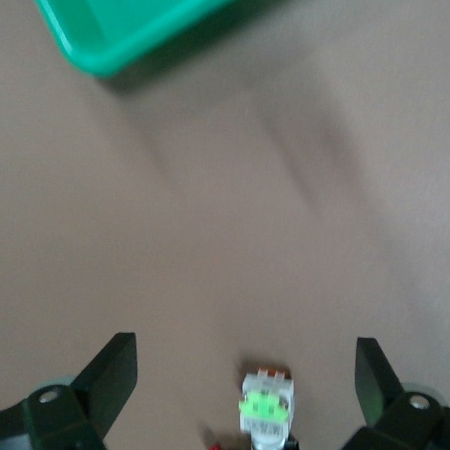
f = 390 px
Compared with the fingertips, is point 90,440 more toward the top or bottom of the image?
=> Bottom
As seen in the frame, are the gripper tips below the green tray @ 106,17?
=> Yes
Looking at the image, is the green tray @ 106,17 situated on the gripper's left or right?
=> Left
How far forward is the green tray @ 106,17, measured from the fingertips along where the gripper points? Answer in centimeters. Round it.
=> 11 centimeters
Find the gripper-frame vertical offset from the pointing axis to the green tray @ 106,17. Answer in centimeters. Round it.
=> Up: 18 centimeters
